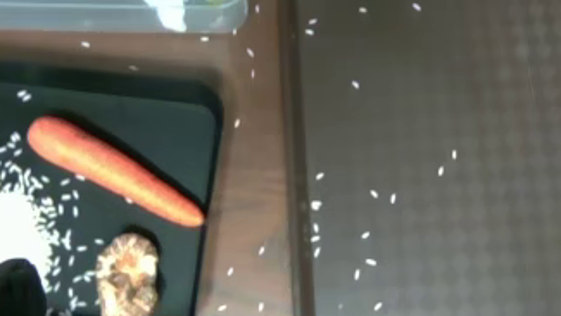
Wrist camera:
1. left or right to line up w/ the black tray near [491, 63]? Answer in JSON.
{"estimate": "right"}
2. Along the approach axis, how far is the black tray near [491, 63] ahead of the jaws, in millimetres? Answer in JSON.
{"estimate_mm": 340}
